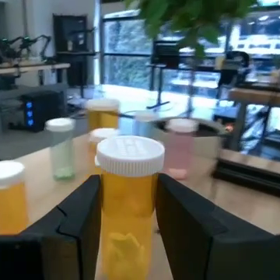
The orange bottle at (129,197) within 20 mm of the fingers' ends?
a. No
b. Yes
b
